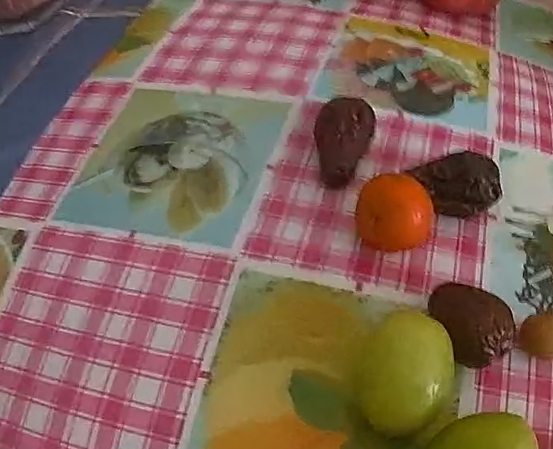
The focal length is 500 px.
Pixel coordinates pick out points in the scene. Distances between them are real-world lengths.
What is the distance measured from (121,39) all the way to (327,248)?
265 millimetres

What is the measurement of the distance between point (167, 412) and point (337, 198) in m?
0.141

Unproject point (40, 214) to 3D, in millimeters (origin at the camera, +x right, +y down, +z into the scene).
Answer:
(-141, -14, 275)

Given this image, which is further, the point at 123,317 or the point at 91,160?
the point at 91,160

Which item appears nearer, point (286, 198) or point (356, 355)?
point (356, 355)

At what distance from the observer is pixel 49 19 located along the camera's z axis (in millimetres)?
424

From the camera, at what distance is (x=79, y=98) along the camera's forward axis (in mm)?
338

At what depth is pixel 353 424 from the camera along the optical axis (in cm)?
19.5

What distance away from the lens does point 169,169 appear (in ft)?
0.941

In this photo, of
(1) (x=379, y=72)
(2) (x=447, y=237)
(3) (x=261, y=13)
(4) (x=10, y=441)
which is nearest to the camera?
(4) (x=10, y=441)

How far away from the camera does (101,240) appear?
0.852ft

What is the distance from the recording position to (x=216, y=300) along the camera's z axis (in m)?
0.235

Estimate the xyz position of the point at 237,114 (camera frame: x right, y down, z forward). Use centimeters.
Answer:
(-2.6, -7.0, 31.1)

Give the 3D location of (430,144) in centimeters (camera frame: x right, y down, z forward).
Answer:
(9.0, -5.1, 29.1)

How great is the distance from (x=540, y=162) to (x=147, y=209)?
0.771ft

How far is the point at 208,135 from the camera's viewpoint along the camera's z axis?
30.2 centimetres

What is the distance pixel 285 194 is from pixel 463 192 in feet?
0.308

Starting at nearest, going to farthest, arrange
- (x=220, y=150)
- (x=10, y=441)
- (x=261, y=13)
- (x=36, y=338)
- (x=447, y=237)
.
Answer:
(x=10, y=441) → (x=36, y=338) → (x=447, y=237) → (x=220, y=150) → (x=261, y=13)

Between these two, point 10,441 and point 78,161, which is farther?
point 78,161

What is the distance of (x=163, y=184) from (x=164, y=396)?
12.3 centimetres

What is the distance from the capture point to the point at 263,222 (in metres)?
0.261

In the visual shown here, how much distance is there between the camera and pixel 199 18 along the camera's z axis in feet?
1.260

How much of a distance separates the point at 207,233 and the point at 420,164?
0.127m
